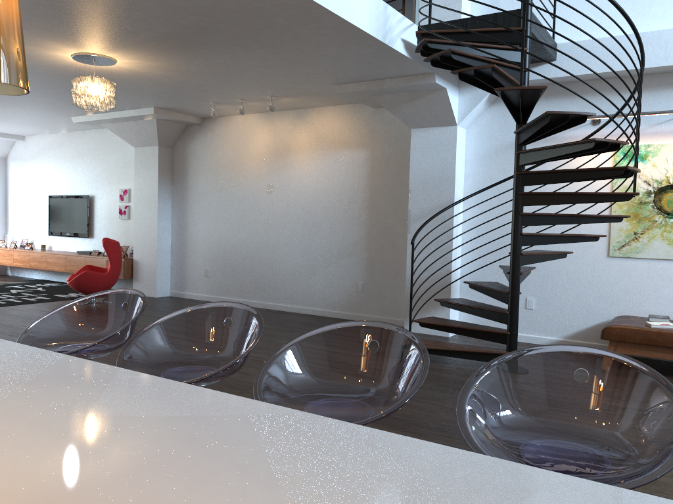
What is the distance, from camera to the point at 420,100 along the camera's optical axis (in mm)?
6849

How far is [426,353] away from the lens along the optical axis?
5.63 ft

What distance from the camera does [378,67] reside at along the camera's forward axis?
615cm

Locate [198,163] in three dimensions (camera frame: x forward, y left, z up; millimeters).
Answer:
(9632, 2286, 1472)

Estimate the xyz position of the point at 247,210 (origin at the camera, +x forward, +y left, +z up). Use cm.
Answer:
(909, 139, 64)

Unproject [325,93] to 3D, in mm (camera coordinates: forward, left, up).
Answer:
(7435, 138, 2025)

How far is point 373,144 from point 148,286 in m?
4.70

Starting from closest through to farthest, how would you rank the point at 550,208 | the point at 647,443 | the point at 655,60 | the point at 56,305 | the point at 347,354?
the point at 647,443
the point at 347,354
the point at 655,60
the point at 550,208
the point at 56,305

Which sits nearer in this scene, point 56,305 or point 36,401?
point 36,401

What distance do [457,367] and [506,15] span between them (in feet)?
10.9

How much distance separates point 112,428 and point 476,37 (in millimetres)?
5065

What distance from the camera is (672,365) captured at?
5868mm

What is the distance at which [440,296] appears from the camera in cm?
710

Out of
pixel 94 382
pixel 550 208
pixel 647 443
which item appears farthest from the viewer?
pixel 550 208

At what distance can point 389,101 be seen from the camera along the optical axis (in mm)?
7052

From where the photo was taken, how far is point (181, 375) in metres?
2.07

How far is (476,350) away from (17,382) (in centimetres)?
447

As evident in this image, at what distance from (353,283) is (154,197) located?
3.95 meters

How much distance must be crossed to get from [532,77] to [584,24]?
31.9 inches

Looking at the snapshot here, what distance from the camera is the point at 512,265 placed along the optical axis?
5.41 m

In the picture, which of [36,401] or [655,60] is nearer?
[36,401]

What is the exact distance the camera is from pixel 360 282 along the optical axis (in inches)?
316

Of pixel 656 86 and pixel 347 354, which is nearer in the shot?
pixel 347 354
